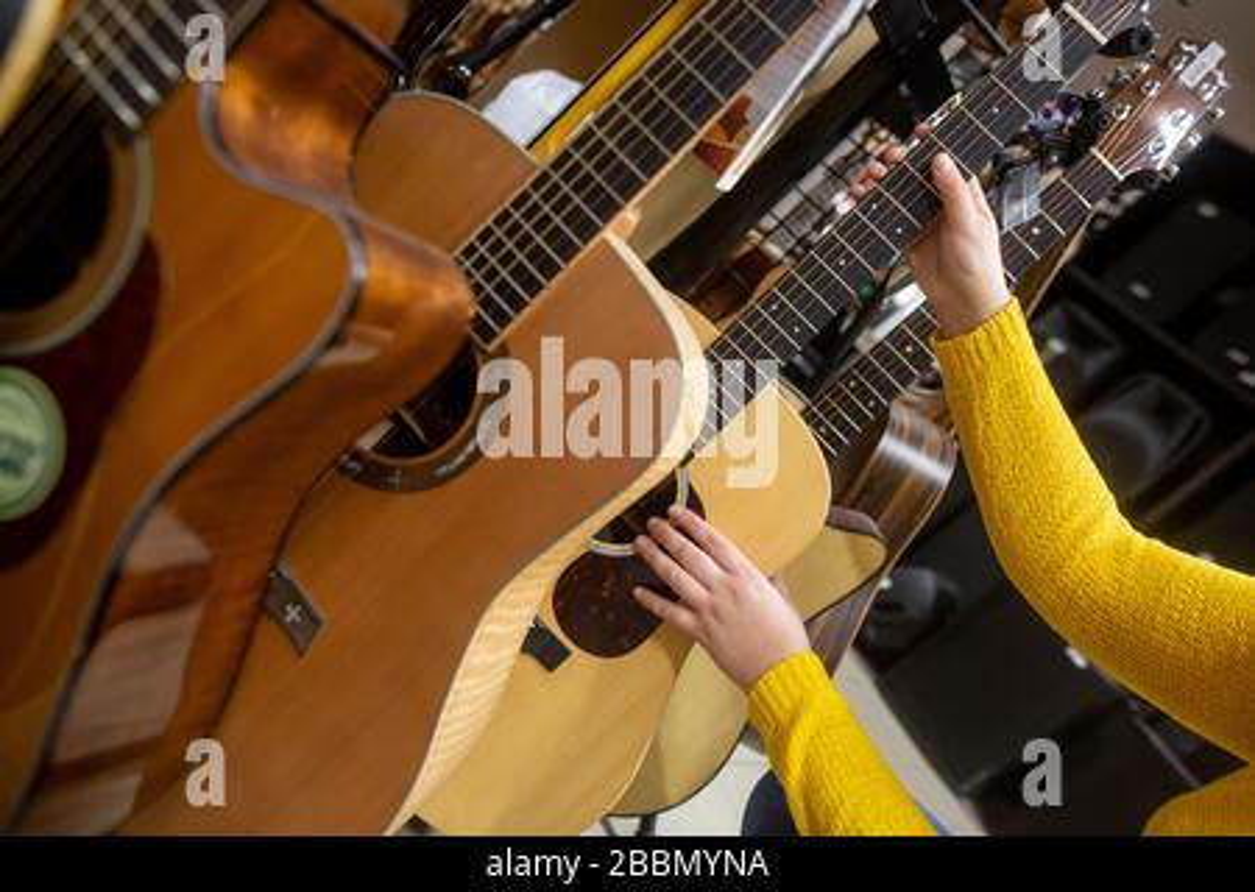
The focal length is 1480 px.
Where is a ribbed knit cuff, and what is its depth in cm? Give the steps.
Pixel: (985, 347)
Endpoints: (944, 369), (1027, 324)
Size in pixels = √((1027 - 944)² + (369 - 324)²) = 94 px
Real size ≈ 7.6 cm
Distance from the camera = focal length × real size / size in pixels = 1480 × 7.6 / 94 = 119.7 cm
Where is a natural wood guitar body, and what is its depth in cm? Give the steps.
Pixel: (439, 539)
Endpoints: (316, 829), (528, 160)
Size in pixels = √((528 - 316)² + (829 - 160)²) = 702 px
Real size ≈ 52.8 cm
Distance from the camera = focal length × real size / size in pixels = 1480 × 52.8 / 702 = 111.3 cm
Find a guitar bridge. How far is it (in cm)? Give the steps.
Pixel: (291, 609)
Endpoints: (271, 570), (310, 645)
Size in pixels = √((310 - 271)² + (645 - 570)²) = 85 px
Real size ≈ 6.4 cm
Distance from the camera = focal length × real size / size in pixels = 1480 × 6.4 / 85 = 111.4 cm
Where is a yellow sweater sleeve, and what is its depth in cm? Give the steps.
Pixel: (826, 756)
Endpoints: (768, 673), (882, 834)
Size in pixels = √((882 - 768)² + (834 - 673)²) = 197 px
Real size ≈ 15.7 cm
Distance from the camera = focal length × real size / size in pixels = 1480 × 15.7 / 197 = 117.9 cm
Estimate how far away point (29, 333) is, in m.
0.997
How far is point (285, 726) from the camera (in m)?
1.117
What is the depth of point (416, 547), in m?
1.123
